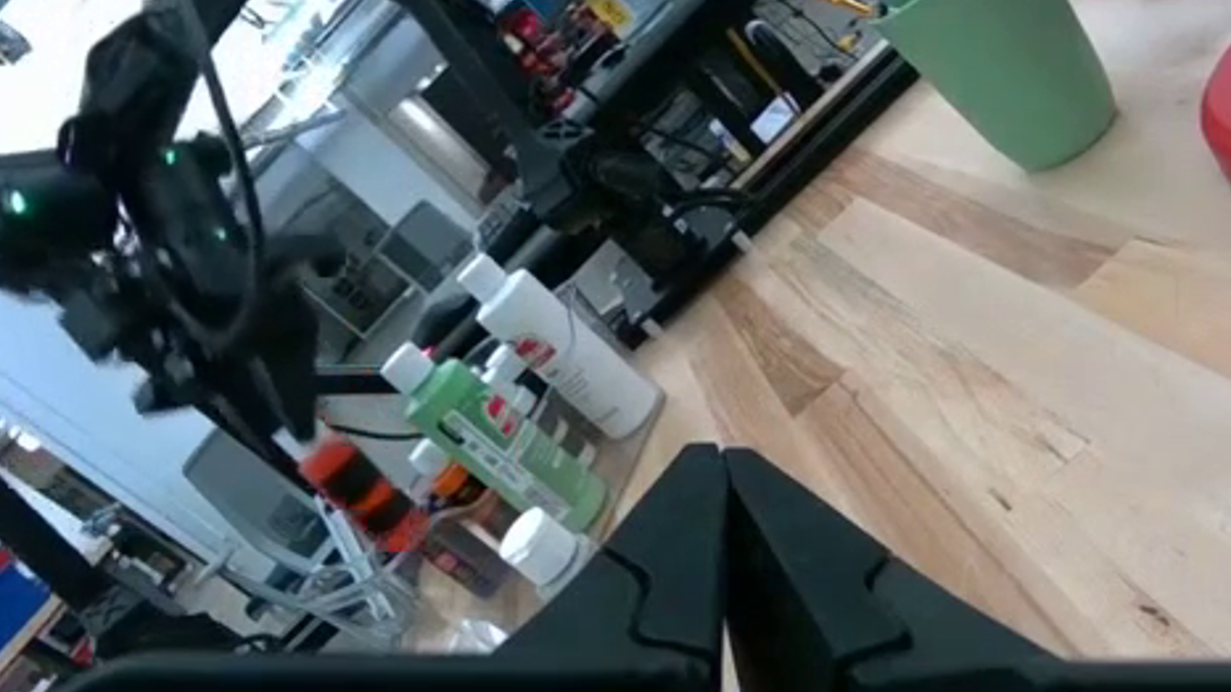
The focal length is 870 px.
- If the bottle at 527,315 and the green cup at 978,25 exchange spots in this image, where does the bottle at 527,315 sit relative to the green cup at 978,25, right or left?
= right
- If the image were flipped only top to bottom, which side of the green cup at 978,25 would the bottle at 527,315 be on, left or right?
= left
